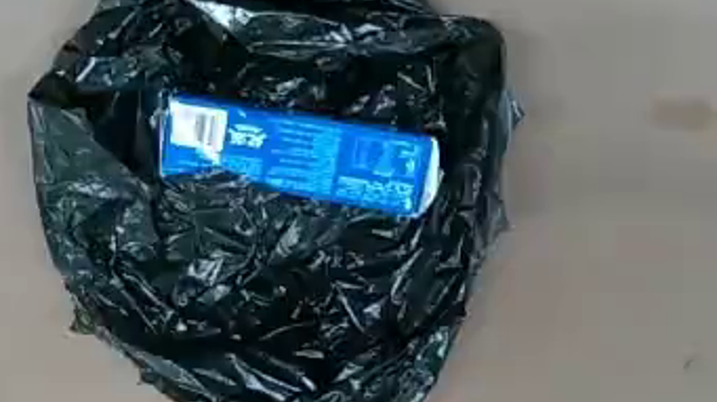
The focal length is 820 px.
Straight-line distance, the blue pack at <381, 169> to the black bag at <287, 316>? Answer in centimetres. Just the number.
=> 15.5
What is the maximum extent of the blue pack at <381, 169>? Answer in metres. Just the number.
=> 0.185
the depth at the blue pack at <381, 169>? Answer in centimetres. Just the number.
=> 53.9
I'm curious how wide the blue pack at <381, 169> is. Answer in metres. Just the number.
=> 0.054
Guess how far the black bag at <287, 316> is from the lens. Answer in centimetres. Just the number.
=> 62.8
